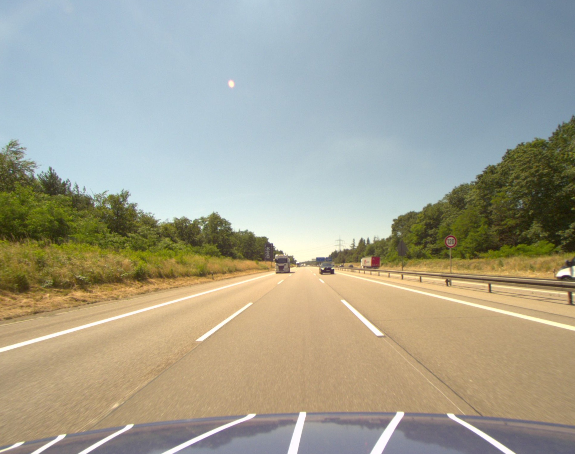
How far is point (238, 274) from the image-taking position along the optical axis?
146 ft

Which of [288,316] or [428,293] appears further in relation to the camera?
[428,293]

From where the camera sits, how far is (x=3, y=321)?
379 inches

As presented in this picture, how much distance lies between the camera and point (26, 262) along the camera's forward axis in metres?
13.9

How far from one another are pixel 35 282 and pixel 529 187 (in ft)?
210

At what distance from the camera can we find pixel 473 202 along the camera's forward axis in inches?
2727

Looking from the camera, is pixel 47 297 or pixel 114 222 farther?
pixel 114 222

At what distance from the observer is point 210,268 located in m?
37.4

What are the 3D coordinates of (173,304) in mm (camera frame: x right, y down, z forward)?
(-5316, 3743, 13490)

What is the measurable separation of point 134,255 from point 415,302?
69.1 ft

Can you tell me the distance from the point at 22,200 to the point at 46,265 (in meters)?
15.6

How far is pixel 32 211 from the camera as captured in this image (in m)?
24.1

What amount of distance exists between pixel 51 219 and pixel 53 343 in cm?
2384

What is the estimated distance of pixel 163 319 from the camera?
947cm

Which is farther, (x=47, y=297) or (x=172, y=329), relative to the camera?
(x=47, y=297)

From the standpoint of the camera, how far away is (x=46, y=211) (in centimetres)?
2798

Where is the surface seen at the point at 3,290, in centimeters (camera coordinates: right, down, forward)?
(-1123, 264, 1185)

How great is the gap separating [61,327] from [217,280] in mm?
23709

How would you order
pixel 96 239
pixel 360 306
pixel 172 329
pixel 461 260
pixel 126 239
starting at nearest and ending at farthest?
1. pixel 172 329
2. pixel 360 306
3. pixel 96 239
4. pixel 126 239
5. pixel 461 260

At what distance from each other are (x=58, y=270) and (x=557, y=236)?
6427 cm

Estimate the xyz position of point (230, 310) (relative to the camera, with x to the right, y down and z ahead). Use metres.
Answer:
(-2.11, 3.19, 10.64)

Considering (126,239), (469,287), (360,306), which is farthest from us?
(126,239)

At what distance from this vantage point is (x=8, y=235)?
22.8m
